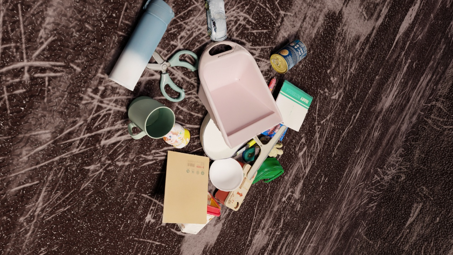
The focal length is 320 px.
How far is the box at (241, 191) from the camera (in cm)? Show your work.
Endpoints: (247, 163), (224, 205)
True size ≈ 17.5 cm
Size in the image = √((247 - 224)² + (205 - 163)²) = 48 px
Distance from the camera = focal length · true size / size in the image = 320 · 17.5 / 48 = 116.7 cm
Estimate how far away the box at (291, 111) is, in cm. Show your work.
Endpoints: (276, 100), (305, 116)
True size ≈ 13.0 cm
Size in the image = √((305 - 276)² + (116 - 100)²) = 33 px
Distance from the camera = focal length · true size / size in the image = 320 · 13.0 / 33 = 126.1 cm
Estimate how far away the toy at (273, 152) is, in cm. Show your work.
Endpoints: (255, 144), (280, 155)
True size ≈ 10.7 cm
Size in the image = √((280 - 255)² + (155 - 144)²) = 27 px
Distance from the camera = focal length · true size / size in the image = 320 · 10.7 / 27 = 126.8 cm
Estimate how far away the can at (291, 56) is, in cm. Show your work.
Endpoints: (273, 68), (304, 44)
True size ≈ 13.5 cm
Size in the image = √((304 - 273)² + (68 - 44)²) = 39 px
Distance from the camera = focal length · true size / size in the image = 320 · 13.5 / 39 = 110.8 cm
